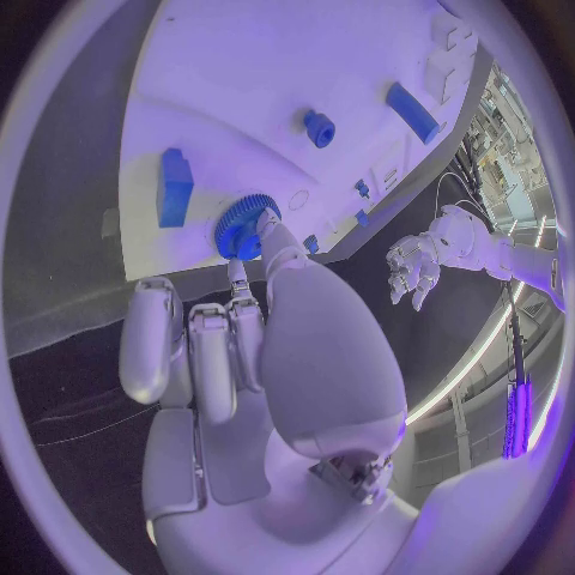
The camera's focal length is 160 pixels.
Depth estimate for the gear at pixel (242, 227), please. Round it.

5 in

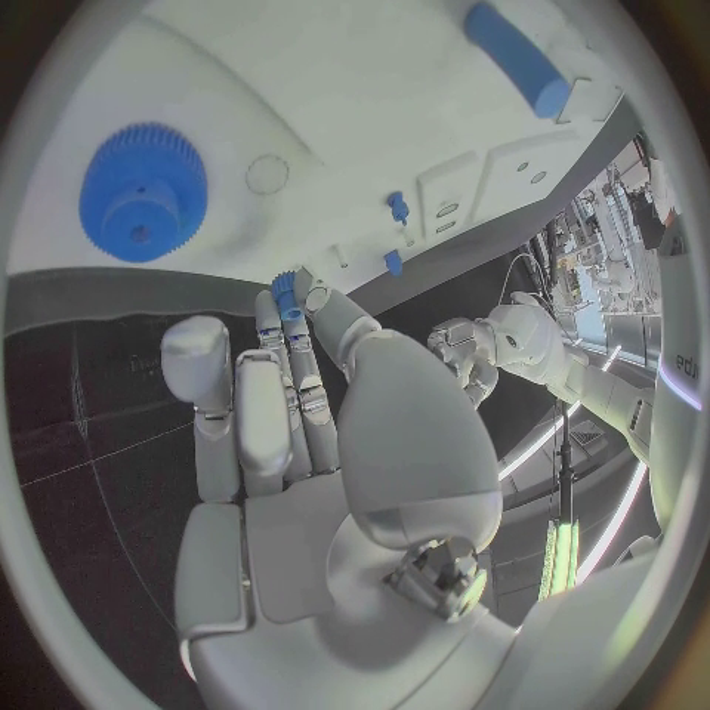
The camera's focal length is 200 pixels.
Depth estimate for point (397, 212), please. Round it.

6 in

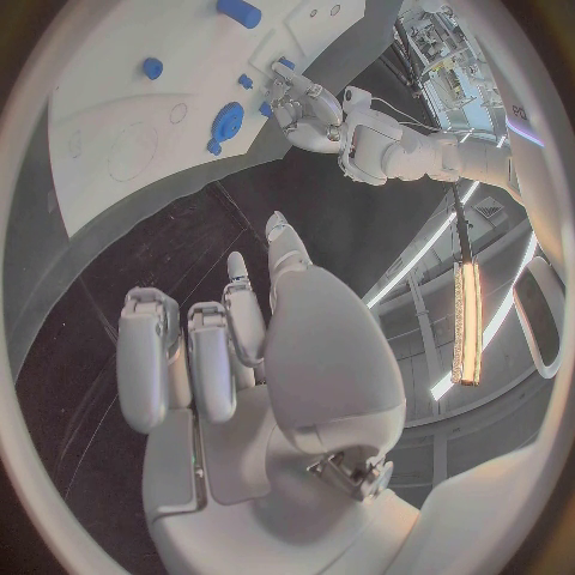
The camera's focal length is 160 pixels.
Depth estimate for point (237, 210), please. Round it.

36 in

